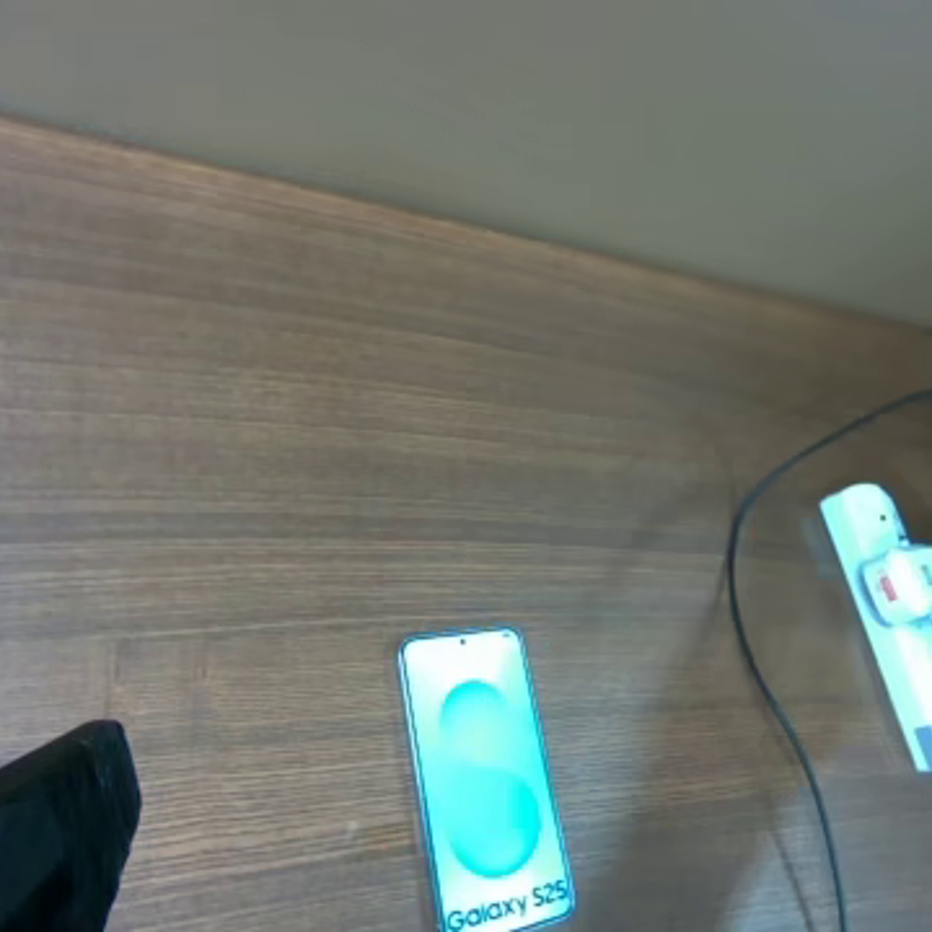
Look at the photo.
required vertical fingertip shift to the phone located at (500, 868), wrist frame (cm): down: 28
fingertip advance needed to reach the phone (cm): 21
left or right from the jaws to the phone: left
